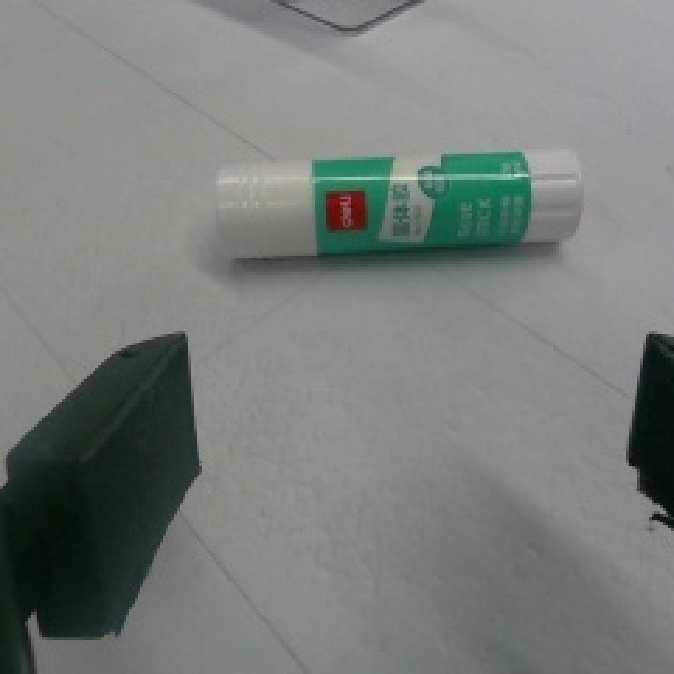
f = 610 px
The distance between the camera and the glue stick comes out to 15.8 centimeters.
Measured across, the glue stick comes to 2.3 centimeters.
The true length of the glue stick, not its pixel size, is 9.6 centimeters.
